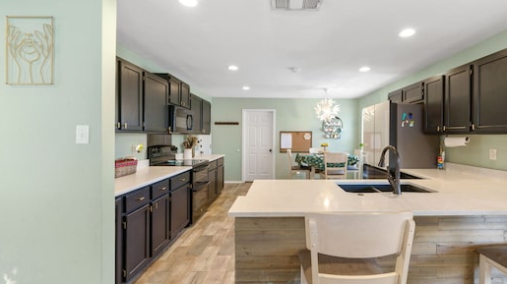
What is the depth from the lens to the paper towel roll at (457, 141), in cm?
295.9
